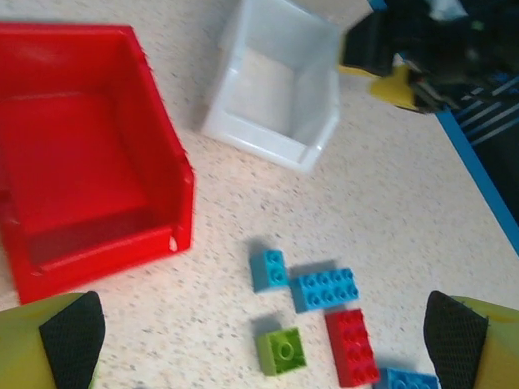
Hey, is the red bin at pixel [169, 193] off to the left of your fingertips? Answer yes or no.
yes
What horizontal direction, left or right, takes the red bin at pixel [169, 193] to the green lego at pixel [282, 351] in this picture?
right
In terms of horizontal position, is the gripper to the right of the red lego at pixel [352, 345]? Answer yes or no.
no
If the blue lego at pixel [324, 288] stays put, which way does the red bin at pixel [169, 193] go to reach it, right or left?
right
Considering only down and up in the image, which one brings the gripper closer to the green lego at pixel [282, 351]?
down
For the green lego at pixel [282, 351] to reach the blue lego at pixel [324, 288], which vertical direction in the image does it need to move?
up
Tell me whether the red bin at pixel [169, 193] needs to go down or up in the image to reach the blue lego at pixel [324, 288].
down
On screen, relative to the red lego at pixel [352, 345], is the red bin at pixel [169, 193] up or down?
up
